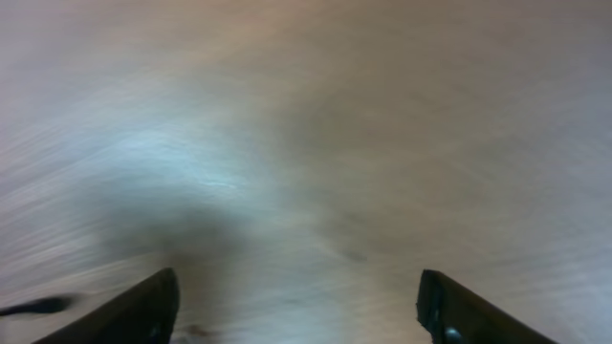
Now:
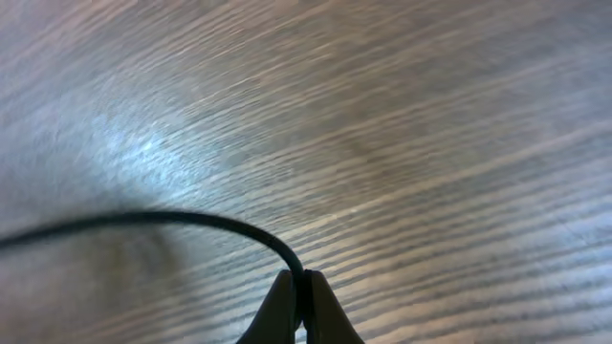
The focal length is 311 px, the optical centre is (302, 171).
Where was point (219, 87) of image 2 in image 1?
[299, 144]
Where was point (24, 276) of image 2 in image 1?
[94, 286]
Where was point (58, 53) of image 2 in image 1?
[159, 96]
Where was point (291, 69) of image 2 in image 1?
[367, 137]
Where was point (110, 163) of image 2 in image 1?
[189, 197]
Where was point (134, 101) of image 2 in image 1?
[219, 146]
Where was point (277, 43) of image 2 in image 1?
[358, 113]
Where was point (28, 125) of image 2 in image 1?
[122, 154]
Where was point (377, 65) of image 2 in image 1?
[448, 143]
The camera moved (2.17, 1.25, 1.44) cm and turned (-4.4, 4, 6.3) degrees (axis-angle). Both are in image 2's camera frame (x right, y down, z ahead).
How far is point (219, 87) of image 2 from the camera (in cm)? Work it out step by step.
In image 1: (299, 144)
Lens distortion: small
Without the rotation = (299, 144) rotated by (4.4, -4, -6.3) degrees = (273, 121)
Disparity in x = 273 - 219 = 54 px
Pixels from centre = 273 - 302 = -29 px
Depth = (focal length · move right - pixels from centre · move ahead) / disparity = (311 · 2.17 - (-29) · 1.44) / 54 = (674.87 - (-41.76)) / 54 = 716.63 / 54 = 13.3 cm
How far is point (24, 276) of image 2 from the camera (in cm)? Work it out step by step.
In image 1: (94, 286)
Lens distortion: small
Without the rotation = (94, 286) rotated by (4.4, -4, -6.3) degrees = (81, 288)
Disparity in x = 81 - 24 = 57 px
Pixels from centre = 81 - 302 = -221 px
Depth = (focal length · move right - pixels from centre · move ahead) / disparity = (311 · 2.17 - (-221) · 1.44) / 57 = (674.87 - (-318.24)) / 57 = 993.11 / 57 = 17.4 cm
